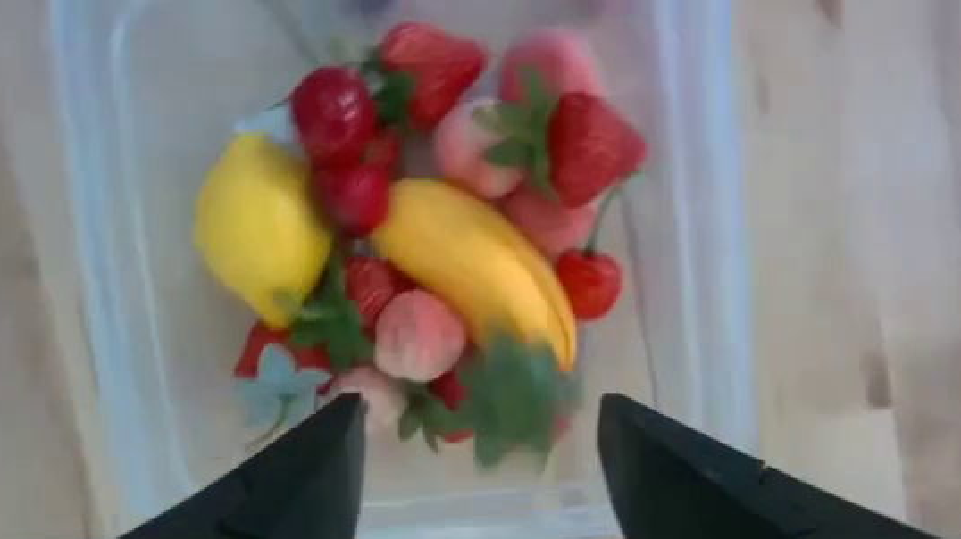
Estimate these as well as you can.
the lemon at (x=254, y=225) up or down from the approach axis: up
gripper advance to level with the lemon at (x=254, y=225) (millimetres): 78
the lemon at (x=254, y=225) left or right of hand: left
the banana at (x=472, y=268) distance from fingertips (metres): 0.074
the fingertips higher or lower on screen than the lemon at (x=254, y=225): lower
